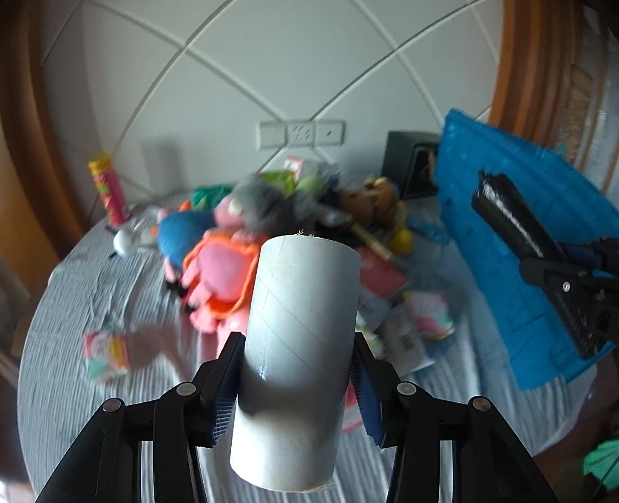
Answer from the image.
The image puts the spot at pixel x=358, y=152 at a depth of 82 centimetres.
Comparing the spot at pixel x=451, y=295 with the spot at pixel x=357, y=169, the object at greater depth is the spot at pixel x=357, y=169.
The spot at pixel x=515, y=341 appears at a camera distance of 34 centimetres.
